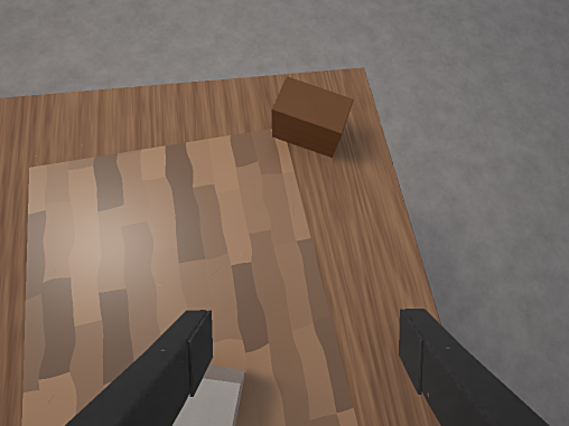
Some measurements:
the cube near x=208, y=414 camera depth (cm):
24.2
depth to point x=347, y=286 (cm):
31.6
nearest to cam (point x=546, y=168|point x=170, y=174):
point x=170, y=174
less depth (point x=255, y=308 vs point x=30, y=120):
point x=255, y=308
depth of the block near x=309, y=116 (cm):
29.9
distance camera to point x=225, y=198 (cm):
33.5
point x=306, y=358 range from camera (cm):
29.6
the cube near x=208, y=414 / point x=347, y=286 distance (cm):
16.0
